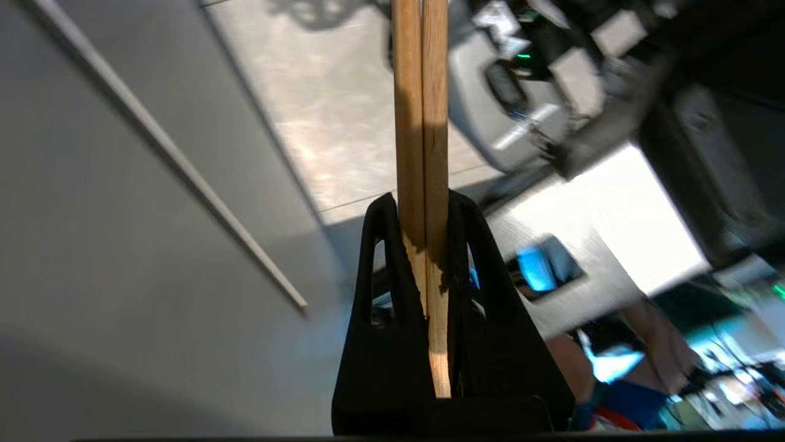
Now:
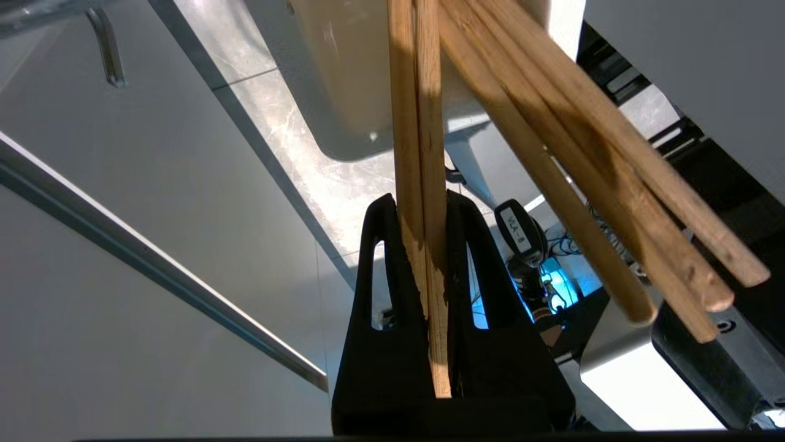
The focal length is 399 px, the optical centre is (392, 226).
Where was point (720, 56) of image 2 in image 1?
out of view
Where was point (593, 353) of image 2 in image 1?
[577, 164]
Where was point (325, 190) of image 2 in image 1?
[304, 132]
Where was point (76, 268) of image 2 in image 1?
[50, 81]
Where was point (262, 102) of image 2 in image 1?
[243, 27]
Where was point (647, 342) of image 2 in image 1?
[629, 143]
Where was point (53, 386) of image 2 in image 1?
[24, 176]
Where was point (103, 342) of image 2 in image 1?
[78, 163]
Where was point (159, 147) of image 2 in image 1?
[138, 22]
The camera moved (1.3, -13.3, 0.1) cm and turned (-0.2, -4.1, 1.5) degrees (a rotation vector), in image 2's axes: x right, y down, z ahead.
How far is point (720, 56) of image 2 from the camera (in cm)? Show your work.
Same point in image 1: out of view, so can't triangulate
Depth by eye ≈ 11.8 cm
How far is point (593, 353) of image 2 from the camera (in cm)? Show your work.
Same point in image 1: (577, 164)
Lens distortion: small
Corrected for the turn = (577, 164) rotated by (0.2, 4.1, -1.5) degrees = (611, 155)
Parallax in y = 155 - 353 = -198 px
Pixels from centre = 155 - 226 = -71 px
Depth = (focal length · move down - pixels from centre · move ahead) / parallax = (399 · (-13.3) - (-71) · 0.1) / (-198) = (-5306.7 - (-7.1)) / (-198) = -5299.6 / (-198) = 26.8 cm
